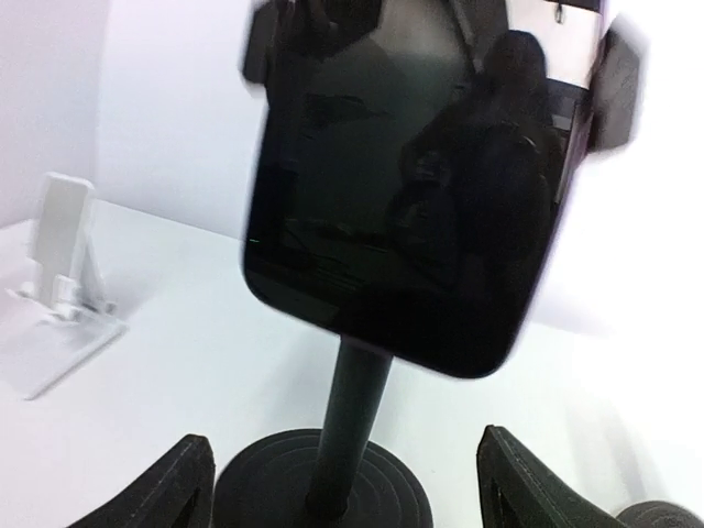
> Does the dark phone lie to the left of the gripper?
no
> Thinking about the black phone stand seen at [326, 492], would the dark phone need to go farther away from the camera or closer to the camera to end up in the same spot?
farther
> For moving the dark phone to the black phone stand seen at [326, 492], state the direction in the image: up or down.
down
